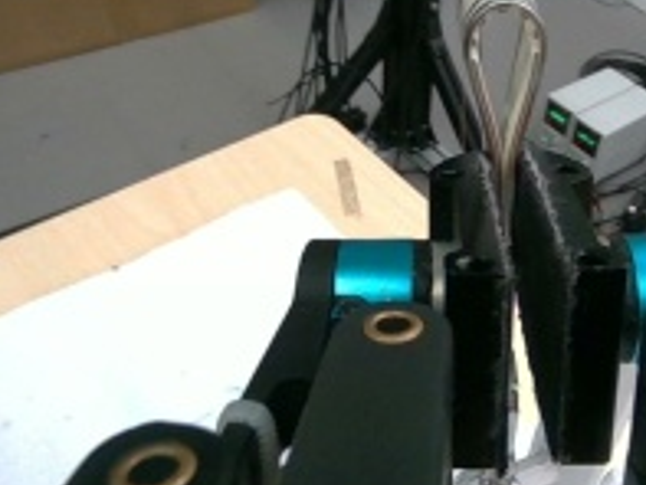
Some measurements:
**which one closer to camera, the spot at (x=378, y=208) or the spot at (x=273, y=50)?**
The spot at (x=378, y=208)

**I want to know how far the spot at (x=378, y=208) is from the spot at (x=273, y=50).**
1.35m

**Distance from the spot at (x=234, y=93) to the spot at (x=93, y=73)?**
0.34m

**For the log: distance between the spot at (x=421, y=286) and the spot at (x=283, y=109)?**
1.57m

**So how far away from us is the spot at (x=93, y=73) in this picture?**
1.73m

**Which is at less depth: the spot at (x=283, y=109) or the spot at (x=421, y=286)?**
The spot at (x=421, y=286)

